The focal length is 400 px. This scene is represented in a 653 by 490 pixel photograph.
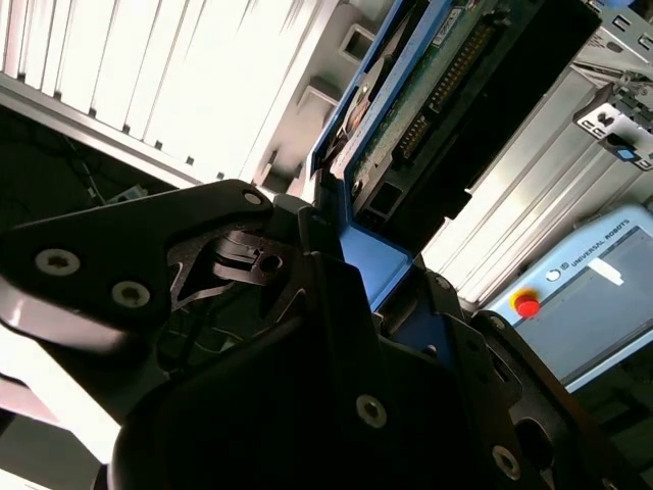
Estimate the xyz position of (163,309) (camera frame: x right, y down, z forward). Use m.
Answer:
(-0.028, 0.011, 0.069)

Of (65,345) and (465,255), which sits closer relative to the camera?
(65,345)

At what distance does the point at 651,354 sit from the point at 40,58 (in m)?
2.211

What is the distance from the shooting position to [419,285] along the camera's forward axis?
0.127 meters

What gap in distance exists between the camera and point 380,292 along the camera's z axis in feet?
0.441

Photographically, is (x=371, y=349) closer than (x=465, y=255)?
Yes

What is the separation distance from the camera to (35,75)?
437mm

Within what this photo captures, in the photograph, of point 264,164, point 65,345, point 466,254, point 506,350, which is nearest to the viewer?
point 65,345

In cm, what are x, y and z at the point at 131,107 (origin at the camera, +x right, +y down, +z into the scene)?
(-21.9, -15.3, 45.2)

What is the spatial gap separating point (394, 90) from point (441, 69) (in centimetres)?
3.0

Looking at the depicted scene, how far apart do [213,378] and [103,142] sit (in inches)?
19.46

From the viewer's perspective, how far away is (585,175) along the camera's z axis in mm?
479

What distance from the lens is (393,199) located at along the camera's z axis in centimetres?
12.7

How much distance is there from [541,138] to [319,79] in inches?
10.26

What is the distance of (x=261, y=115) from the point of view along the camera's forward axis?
1.489 ft

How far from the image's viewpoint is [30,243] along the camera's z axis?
0.222ft

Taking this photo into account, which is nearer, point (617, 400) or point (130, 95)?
point (130, 95)

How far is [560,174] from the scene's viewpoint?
48.0 cm

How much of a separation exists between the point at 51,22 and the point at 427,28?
44.6cm

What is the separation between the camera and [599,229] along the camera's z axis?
18.80 inches

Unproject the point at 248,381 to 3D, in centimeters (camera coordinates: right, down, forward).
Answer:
(-1.3, 2.4, 6.9)

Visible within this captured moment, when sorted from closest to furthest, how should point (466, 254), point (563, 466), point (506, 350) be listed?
point (563, 466) < point (506, 350) < point (466, 254)
